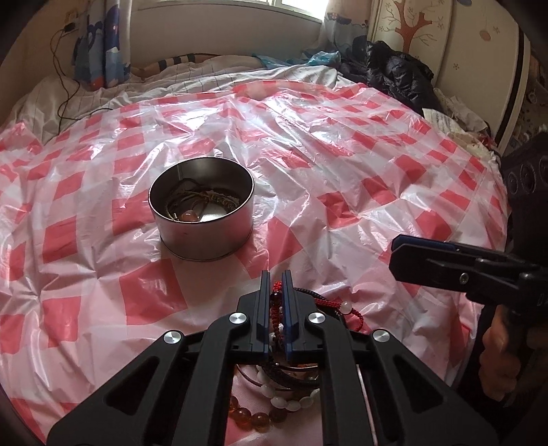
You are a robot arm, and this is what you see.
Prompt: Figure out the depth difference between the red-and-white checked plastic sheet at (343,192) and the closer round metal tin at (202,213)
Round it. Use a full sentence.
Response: Relative to the round metal tin at (202,213), the red-and-white checked plastic sheet at (343,192) is further back by 5 centimeters.

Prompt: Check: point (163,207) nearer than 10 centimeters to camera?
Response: No

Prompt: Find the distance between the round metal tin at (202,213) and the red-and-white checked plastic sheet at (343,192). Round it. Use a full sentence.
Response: Taking depth into account, the round metal tin at (202,213) and the red-and-white checked plastic sheet at (343,192) are 18 centimeters apart.

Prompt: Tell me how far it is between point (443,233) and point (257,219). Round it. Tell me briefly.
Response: From point (443,233) to point (257,219) it is 25 centimeters.

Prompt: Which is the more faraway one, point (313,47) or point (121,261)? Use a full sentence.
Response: Given point (313,47) and point (121,261), the farther one from the lens is point (313,47).

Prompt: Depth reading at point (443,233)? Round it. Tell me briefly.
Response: The depth at point (443,233) is 22 centimeters.

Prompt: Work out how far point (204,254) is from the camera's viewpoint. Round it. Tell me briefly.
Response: The camera is separated from point (204,254) by 17 centimeters.

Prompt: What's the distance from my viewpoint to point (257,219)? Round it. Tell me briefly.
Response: The depth at point (257,219) is 22 centimeters.

